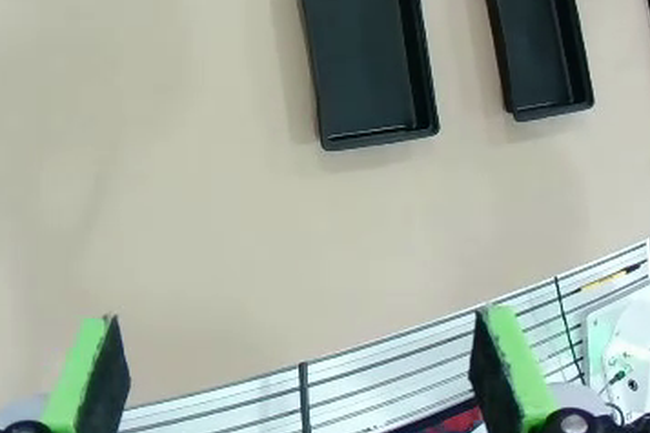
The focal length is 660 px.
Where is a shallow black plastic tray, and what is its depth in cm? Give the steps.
Position in the image: (361, 6)
Endpoints: (310, 59), (424, 44)
Size in the image = √((424 − 310)² + (59 − 44)²) = 115 px
True size ≈ 12.7 cm
Distance from the camera = focal length × true size / size in the image = 660 × 12.7 / 115 = 72.9 cm
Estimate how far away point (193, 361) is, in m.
0.60
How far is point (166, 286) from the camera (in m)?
0.60
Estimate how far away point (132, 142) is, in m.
0.60
